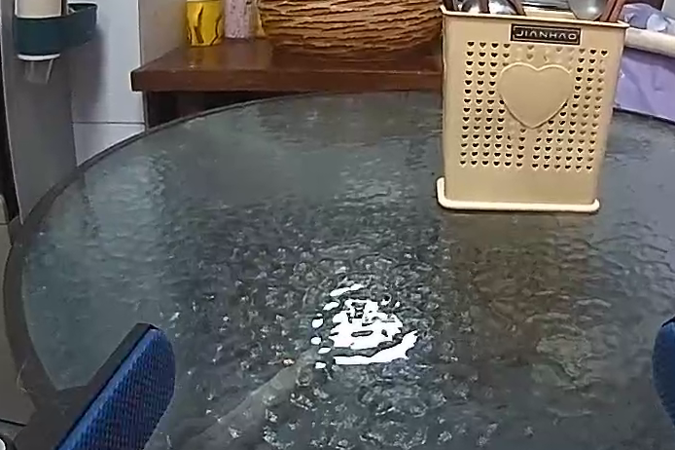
<question>Tell me the width of the cream perforated utensil holder in the real world.</question>
<answer>13.3 cm</answer>
